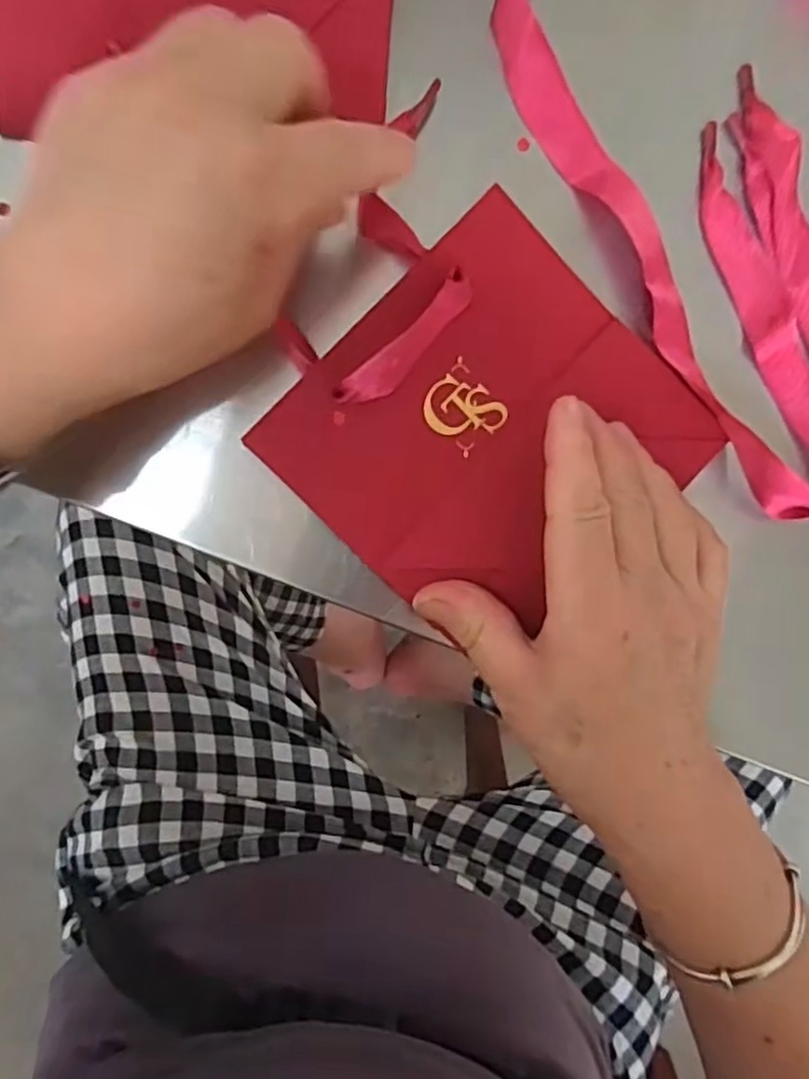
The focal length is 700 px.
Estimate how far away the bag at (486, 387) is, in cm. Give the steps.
Edges: (360, 561), (611, 313)
True size ≈ 13.8 cm
Apparent size = √((611 - 360)² + (561 - 313)²) = 353 px
Distance from the camera = focal length × true size / apparent size = 700 × 13.8 / 353 = 27.4 cm
